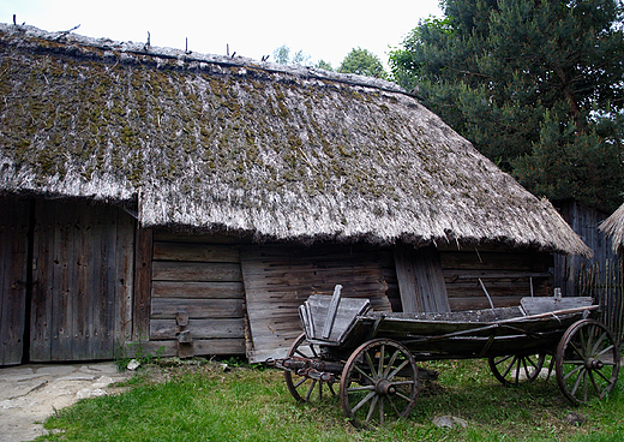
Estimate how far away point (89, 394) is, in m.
4.67
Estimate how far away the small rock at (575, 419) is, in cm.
415.2
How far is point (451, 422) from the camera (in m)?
3.98
